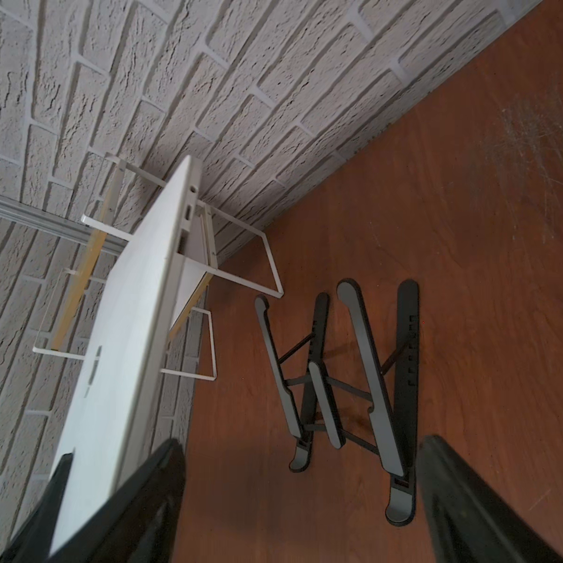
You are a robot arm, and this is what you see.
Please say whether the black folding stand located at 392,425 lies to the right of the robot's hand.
Yes.
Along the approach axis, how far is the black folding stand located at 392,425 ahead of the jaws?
About 17.5 centimeters.
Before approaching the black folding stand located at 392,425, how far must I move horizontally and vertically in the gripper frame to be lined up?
Right by 9.3 centimeters / down by 19.7 centimeters.
